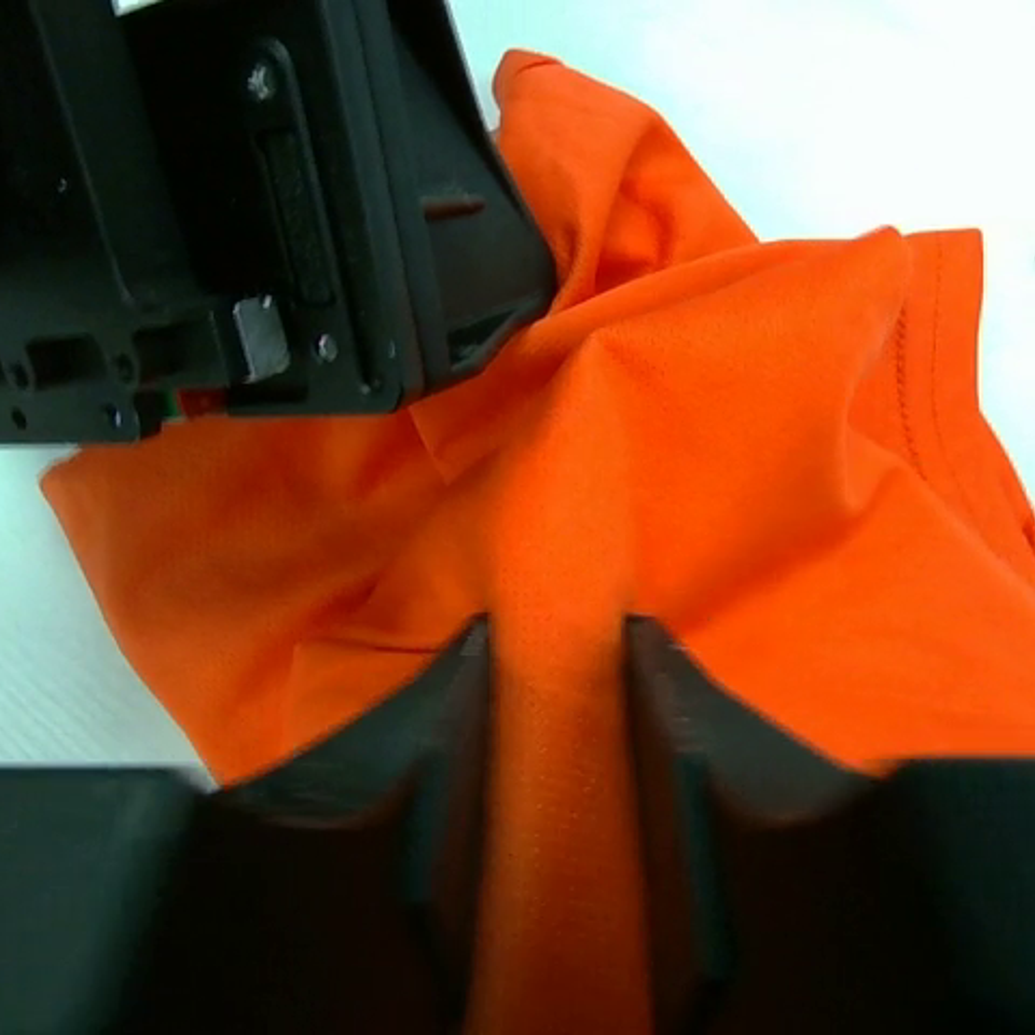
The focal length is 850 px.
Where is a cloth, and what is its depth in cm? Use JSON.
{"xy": [738, 447], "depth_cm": 15.5}
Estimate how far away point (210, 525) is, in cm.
17.5
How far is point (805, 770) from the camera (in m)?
0.08
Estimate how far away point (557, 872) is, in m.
0.12
